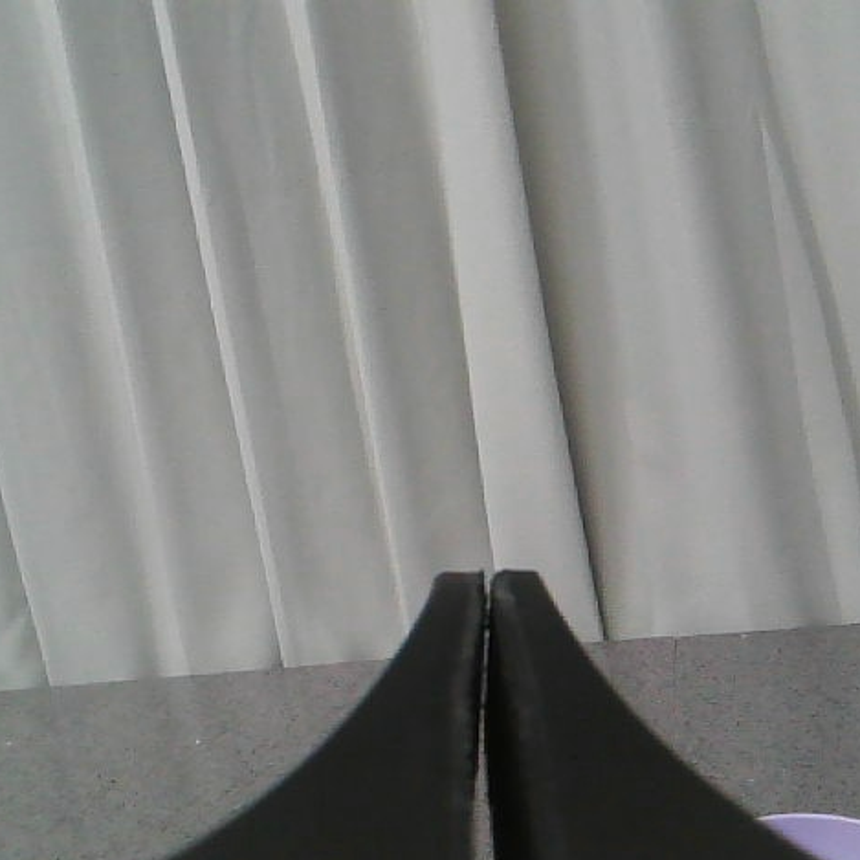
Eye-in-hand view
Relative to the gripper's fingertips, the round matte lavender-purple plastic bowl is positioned 17.5 cm right, 27.6 cm down and 22.8 cm forward.
